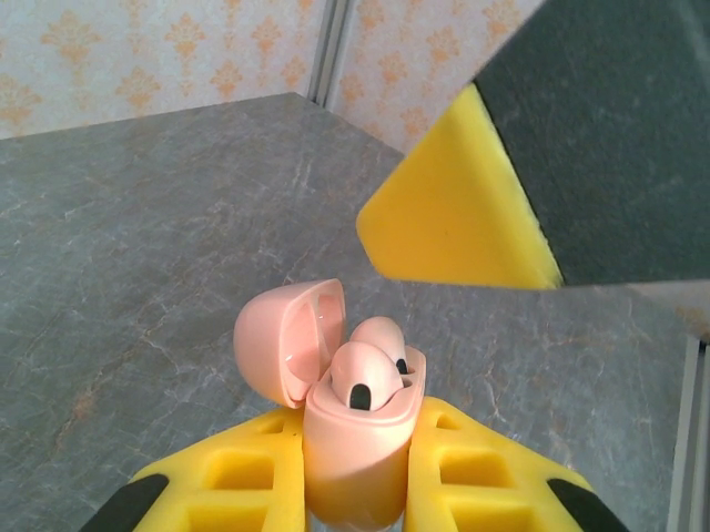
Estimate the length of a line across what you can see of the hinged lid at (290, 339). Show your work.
True size ≈ 2.4 cm
Edges: (285, 286), (298, 407)
Size in the image = √((298 − 285)² + (407 − 286)²) = 122 px
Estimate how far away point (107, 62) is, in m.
0.52
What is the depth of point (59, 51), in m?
0.47
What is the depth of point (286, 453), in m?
0.07
